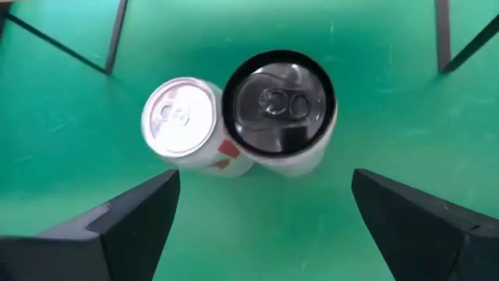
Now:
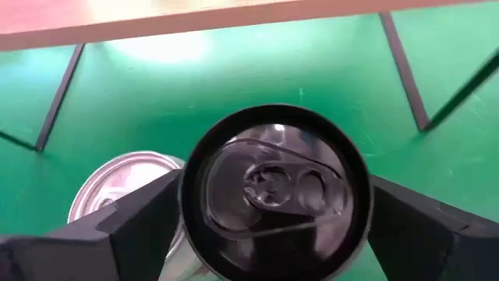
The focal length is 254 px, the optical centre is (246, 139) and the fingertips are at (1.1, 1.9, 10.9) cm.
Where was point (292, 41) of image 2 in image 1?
out of view
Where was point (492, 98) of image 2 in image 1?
out of view
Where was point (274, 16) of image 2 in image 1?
out of view
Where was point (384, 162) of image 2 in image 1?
[396, 99]
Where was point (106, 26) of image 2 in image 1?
out of view
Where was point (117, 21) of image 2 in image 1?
out of view
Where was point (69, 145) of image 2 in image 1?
[130, 70]
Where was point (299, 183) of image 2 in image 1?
[292, 102]
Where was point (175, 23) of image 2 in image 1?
out of view
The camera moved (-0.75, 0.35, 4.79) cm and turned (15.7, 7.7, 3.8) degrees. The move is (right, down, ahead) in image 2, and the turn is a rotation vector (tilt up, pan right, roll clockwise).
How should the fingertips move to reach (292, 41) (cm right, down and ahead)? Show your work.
Same point in image 1: out of view, so can't triangulate
Depth ≈ 29.9 cm
Right of the camera = (x - centre x) · depth / focal length = (292 - 246) · 29.9 / 254 = 5.4 cm
Down from the camera = (y - centre y) · depth / focal length = (41 - 139) · 29.9 / 254 = -11.5 cm
Offset = (right, down, depth) - fingertips = (5.4, -11.5, 29.9) - (1.1, 1.9, 10.9) = (4.3, -13.4, 19.0) cm
Between the fingers? no
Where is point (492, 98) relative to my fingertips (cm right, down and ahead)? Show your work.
Same point in image 1: out of view, so can't triangulate
Depth ≈ 23.6 cm
Right of the camera ≈ 23.2 cm
Down from the camera ≈ -3.9 cm
Offset = (right, down, depth) - fingertips = (23.2, -3.9, 23.6) - (1.1, 1.9, 10.9) = (22.1, -5.8, 12.7) cm
Between the fingers? no
